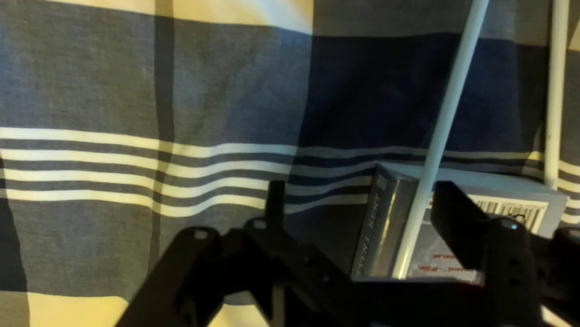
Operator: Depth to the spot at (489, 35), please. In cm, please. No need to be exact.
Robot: Approximately 18 centimeters.
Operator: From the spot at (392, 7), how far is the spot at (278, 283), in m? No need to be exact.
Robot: Approximately 0.14 meters.
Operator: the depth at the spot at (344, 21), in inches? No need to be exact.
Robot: Approximately 7 inches.
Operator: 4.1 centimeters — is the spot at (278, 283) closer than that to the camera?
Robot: No.
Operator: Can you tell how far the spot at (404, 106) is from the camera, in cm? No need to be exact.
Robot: Approximately 19 centimeters.
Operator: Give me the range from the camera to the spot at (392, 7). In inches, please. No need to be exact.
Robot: Approximately 7 inches.
